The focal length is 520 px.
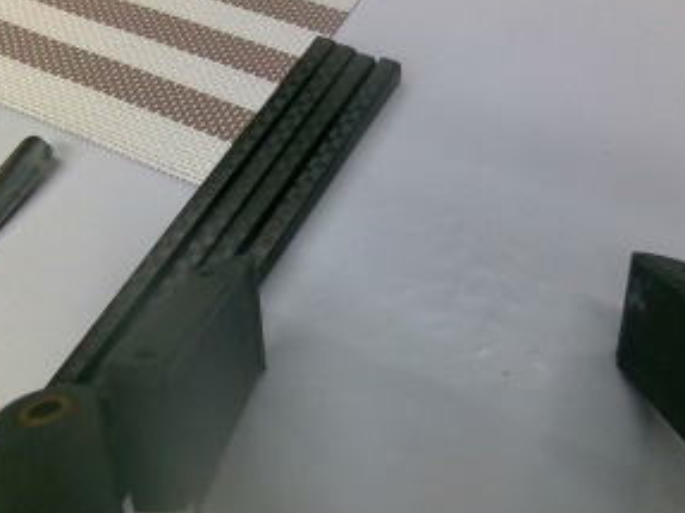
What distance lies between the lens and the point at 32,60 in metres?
0.155

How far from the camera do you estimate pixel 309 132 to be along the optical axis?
0.126 m

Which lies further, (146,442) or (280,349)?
(280,349)

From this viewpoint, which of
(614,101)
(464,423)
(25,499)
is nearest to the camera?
(25,499)

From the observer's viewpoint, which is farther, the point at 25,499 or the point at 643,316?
the point at 643,316

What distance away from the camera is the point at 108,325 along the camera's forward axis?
10.8 cm

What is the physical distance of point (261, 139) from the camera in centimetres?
12.7

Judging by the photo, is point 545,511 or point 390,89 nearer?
point 545,511

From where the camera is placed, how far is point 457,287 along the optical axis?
0.108 m

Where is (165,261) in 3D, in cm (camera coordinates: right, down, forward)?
(-3.7, 0.1, 11.4)

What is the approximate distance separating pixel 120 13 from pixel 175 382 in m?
0.141

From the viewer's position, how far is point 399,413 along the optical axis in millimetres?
97

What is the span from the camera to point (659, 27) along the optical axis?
0.140 meters

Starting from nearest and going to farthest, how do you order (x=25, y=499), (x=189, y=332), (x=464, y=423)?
(x=25, y=499) < (x=189, y=332) < (x=464, y=423)

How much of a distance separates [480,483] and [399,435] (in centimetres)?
1.7

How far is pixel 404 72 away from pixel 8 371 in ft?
0.376

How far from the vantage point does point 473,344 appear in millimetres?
102

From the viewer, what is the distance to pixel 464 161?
4.87 inches

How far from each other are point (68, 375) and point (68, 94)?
0.271 ft

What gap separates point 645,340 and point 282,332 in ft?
0.220

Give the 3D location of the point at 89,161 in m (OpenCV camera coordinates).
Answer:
(-0.062, -0.024, 0.135)

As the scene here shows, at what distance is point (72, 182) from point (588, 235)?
12.2 cm

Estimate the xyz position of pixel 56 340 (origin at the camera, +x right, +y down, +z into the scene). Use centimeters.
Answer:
(-5.8, 1.7, 11.2)
